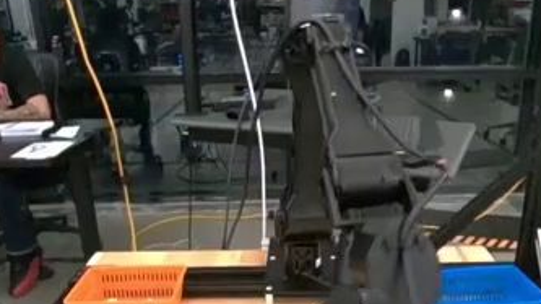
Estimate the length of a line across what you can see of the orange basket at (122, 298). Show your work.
Actual span ≈ 15.8 cm
Edges: (65, 300), (181, 298)
Span in the image = √((181 - 65)² + (300 - 298)²) = 116 px
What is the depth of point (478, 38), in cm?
335.6
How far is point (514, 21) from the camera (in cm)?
332.1
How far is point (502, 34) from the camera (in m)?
3.348
